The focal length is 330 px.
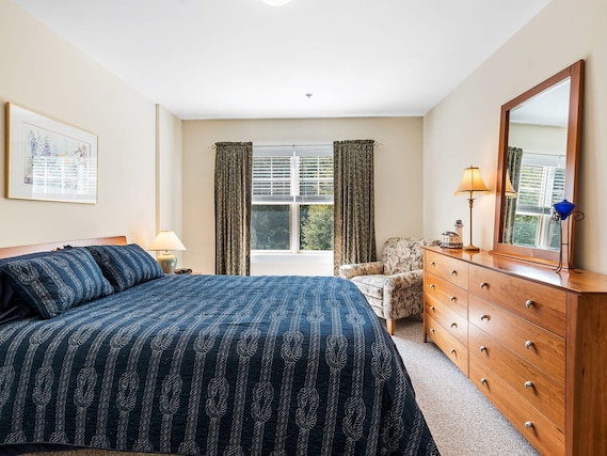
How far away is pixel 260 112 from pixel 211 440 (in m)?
3.84

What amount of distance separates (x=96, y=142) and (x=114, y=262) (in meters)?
1.21

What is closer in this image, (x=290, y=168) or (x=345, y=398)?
(x=345, y=398)

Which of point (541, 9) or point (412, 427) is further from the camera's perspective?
point (541, 9)

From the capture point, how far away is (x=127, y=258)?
2.59 meters

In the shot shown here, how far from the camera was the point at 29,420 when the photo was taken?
138cm

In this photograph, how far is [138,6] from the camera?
7.17ft

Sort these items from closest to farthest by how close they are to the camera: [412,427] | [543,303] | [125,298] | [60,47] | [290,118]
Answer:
[412,427] < [543,303] < [125,298] < [60,47] < [290,118]

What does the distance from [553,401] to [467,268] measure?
99 cm

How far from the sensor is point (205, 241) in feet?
15.4

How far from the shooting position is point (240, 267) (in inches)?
179

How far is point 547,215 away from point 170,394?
241 centimetres

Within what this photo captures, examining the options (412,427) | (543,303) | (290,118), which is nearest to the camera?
(412,427)

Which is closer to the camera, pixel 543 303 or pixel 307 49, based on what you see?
pixel 543 303

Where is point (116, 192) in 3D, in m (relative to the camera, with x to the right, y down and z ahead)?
(-1.87, -0.35, 3.25)

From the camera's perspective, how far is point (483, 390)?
7.04 feet

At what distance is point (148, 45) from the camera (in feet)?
8.73

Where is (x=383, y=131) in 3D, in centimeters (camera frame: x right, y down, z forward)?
(110, -132, 457)

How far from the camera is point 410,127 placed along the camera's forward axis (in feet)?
15.0

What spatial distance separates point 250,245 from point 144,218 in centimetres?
141

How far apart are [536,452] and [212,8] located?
10.7ft

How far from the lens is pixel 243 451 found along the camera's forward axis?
1.32 meters

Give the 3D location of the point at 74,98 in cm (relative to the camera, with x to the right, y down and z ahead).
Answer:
(-188, -106, 265)
